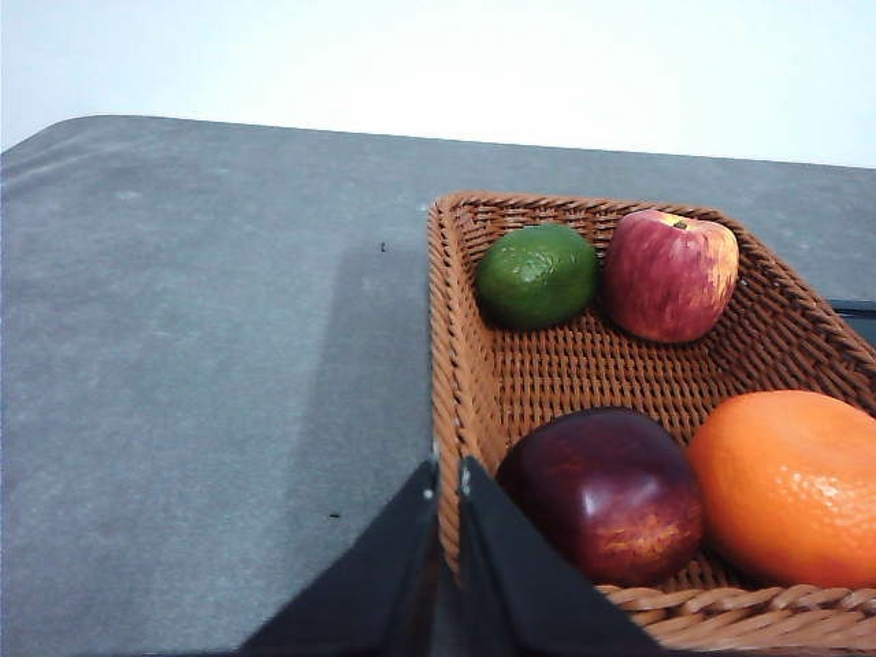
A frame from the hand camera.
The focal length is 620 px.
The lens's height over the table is 0.210 m.
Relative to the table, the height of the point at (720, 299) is 0.051 m.
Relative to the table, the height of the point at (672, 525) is 0.059 m.
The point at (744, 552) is 0.039 m above the table.
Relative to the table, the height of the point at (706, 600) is 0.069 m.
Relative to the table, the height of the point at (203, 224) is 0.000 m.
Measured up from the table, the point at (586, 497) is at 0.065 m.
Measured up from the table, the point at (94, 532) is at 0.000 m.
